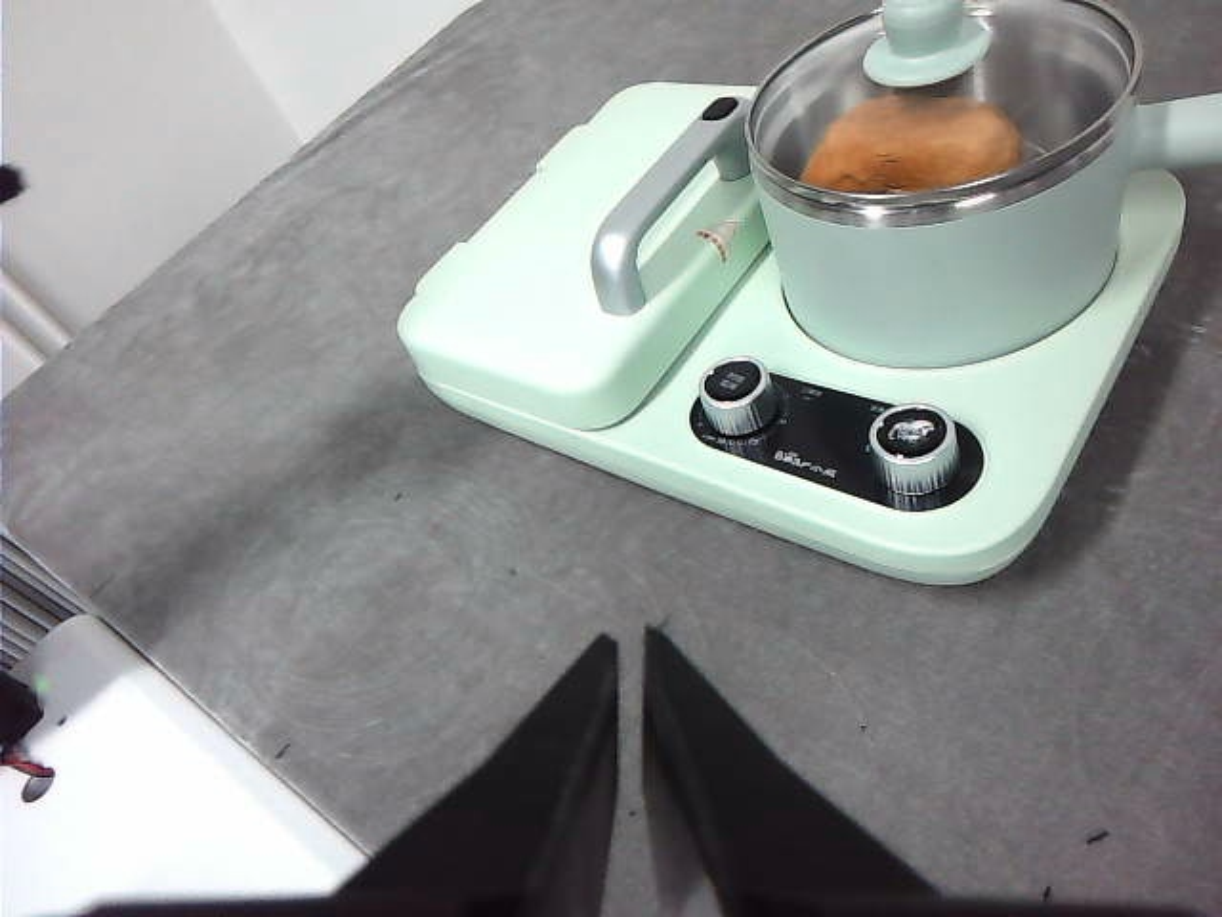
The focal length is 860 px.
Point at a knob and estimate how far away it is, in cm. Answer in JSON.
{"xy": [739, 402], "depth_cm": 38.4}
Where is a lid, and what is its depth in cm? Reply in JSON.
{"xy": [1058, 67], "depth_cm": 35.1}
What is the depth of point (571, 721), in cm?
9.4
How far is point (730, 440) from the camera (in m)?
0.396
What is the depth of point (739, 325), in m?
0.443
